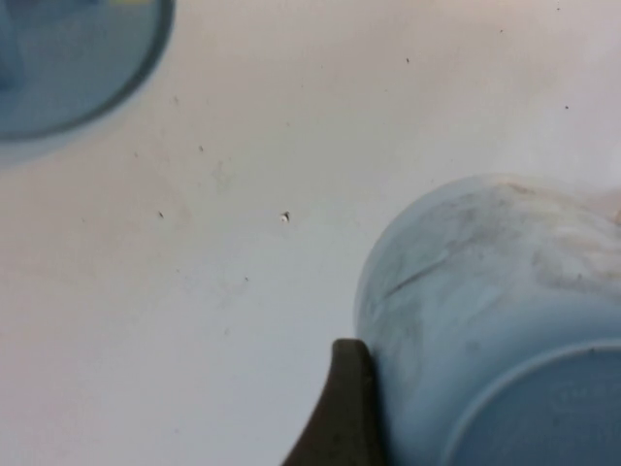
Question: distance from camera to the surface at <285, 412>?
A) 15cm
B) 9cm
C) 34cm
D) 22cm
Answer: C) 34cm

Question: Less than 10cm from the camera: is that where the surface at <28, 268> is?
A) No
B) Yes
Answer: A) No

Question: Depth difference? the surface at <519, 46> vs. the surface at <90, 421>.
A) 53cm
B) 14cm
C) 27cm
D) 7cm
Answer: B) 14cm

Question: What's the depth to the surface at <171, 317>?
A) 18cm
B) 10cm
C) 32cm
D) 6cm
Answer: C) 32cm

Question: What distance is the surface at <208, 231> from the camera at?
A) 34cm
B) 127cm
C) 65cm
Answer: A) 34cm

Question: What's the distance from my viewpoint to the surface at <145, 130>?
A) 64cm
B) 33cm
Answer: B) 33cm

